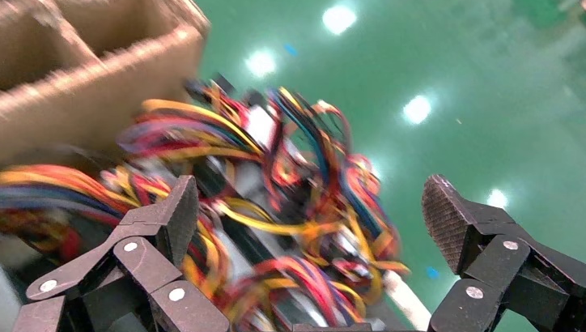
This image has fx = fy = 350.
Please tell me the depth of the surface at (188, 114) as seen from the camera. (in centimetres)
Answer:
27 cm
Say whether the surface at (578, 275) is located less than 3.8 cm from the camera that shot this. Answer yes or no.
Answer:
no
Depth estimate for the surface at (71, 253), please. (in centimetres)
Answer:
23 cm
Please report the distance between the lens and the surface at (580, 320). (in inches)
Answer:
3 in
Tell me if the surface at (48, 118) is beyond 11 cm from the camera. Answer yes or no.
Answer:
yes
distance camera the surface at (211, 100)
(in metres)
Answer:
0.33 m
